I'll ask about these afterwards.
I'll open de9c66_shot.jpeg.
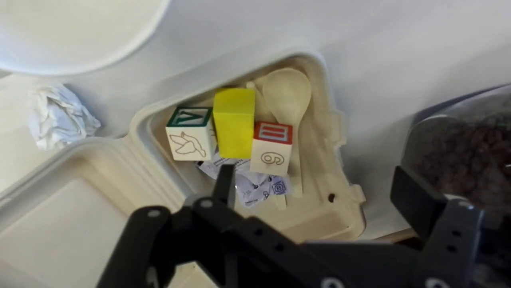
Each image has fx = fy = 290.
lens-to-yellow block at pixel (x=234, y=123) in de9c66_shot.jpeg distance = 22 cm
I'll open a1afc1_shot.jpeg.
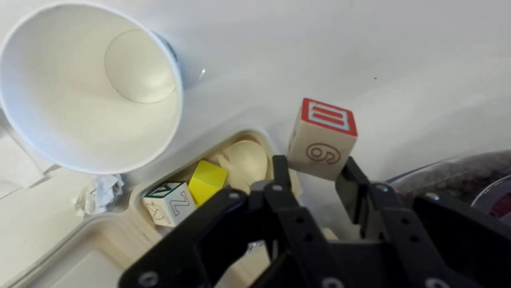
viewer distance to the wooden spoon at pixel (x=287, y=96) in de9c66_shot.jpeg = 22 cm
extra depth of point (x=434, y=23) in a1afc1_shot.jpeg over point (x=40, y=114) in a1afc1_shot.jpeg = 10 cm
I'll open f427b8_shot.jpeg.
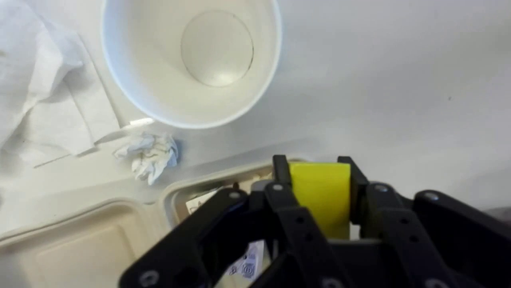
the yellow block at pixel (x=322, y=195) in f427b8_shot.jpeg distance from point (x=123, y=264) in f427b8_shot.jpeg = 24 cm
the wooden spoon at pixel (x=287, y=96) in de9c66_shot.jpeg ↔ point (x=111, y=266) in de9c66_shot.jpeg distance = 17 cm
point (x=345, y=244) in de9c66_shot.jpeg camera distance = 10 cm
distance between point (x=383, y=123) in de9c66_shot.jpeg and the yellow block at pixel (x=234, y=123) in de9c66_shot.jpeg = 14 cm
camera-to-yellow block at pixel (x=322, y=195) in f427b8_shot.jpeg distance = 14 cm
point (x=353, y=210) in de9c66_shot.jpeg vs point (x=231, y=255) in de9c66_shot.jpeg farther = point (x=353, y=210) in de9c66_shot.jpeg
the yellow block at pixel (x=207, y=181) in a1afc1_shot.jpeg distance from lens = 27 cm
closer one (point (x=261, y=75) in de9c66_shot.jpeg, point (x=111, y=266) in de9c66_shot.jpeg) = point (x=111, y=266) in de9c66_shot.jpeg
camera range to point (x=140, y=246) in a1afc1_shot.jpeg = 29 cm
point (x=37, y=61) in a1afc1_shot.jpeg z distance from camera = 16 cm
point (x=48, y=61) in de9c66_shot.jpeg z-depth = 9 cm
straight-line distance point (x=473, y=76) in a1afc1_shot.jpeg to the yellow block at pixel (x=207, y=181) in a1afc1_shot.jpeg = 28 cm
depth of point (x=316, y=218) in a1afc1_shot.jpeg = 34 cm
